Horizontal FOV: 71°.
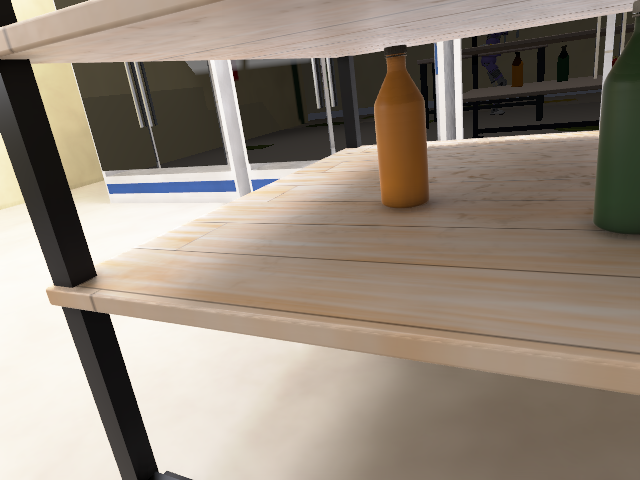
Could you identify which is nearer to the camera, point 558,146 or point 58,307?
point 558,146

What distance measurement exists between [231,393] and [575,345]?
3.054ft

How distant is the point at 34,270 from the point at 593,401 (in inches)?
94.98

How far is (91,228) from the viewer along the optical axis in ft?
9.68

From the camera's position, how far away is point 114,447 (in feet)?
2.36

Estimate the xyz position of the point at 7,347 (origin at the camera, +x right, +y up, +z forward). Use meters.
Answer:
(-1.051, -0.362, 1.514)

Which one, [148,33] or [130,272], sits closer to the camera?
[148,33]

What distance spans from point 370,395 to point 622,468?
0.49 meters

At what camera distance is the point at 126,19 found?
41.0 cm

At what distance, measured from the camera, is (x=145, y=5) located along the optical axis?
1.298 ft

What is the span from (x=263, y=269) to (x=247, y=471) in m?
0.52

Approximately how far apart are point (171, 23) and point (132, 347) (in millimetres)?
1197

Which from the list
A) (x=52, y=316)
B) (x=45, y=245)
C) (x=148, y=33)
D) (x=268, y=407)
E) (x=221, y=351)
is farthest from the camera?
(x=52, y=316)

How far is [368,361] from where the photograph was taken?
118.1 cm

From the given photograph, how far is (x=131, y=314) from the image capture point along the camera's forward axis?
56.1 centimetres

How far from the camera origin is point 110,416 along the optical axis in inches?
27.22

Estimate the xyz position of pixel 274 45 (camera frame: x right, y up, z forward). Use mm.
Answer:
(-80, 342, 791)

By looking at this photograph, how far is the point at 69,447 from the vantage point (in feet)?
3.34

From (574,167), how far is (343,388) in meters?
0.70

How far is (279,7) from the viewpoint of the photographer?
16.98 inches

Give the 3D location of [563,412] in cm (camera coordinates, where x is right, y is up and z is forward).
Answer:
(50.2, -35.6, 92.9)

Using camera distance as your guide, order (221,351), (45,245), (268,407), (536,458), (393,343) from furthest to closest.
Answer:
(221,351)
(268,407)
(536,458)
(45,245)
(393,343)
